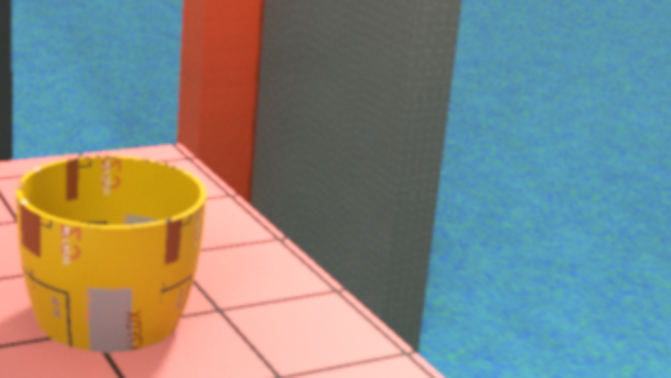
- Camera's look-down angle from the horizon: 22°
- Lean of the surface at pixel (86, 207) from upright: 5°
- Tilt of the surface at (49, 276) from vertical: 6°
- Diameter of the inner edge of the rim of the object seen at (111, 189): 5.4 cm
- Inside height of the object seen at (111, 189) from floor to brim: 4.0 cm
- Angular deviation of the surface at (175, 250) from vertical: 3°
